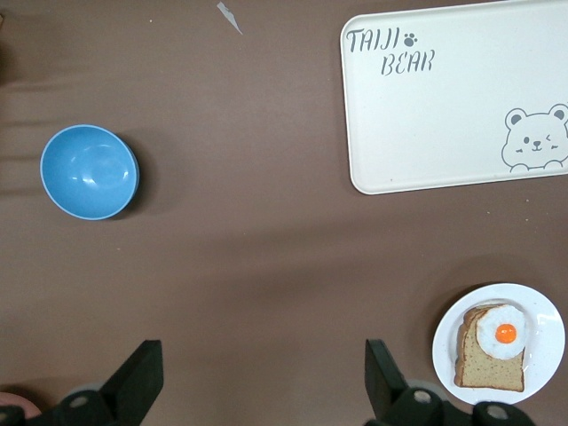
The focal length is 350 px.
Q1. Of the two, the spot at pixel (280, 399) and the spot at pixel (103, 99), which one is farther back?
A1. spot at pixel (280, 399)

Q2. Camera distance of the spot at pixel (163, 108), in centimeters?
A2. 52.7

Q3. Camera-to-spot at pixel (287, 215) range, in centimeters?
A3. 55.9

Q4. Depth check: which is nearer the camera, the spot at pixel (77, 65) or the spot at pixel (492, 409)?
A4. spot at pixel (492, 409)

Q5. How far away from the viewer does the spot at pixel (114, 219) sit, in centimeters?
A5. 55.3

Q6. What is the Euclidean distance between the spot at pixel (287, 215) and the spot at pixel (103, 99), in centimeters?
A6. 33.5

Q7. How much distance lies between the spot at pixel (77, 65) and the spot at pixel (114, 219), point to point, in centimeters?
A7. 23.9

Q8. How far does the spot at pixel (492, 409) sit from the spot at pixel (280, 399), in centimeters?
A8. 58.8

